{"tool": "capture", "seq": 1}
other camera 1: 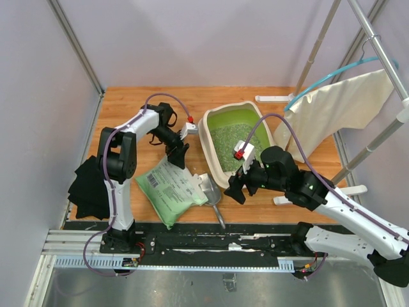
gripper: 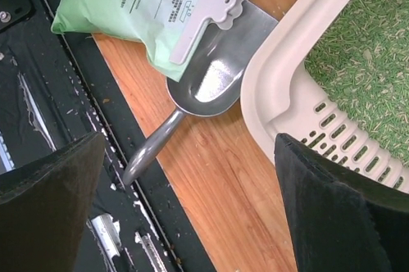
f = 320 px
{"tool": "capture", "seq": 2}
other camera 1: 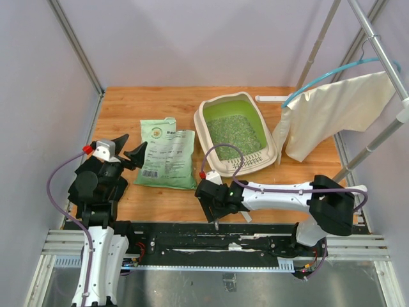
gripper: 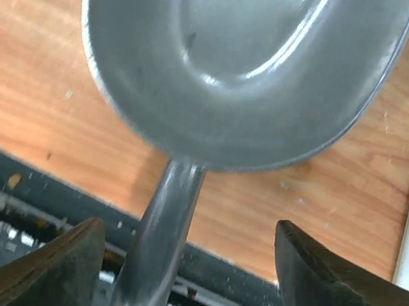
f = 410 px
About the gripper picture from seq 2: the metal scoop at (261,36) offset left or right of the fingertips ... 26 millimetres right.
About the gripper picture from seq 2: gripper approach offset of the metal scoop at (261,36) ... 46 millimetres.
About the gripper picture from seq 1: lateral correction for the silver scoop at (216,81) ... Right.
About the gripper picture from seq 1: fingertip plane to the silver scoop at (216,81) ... 169 millimetres.
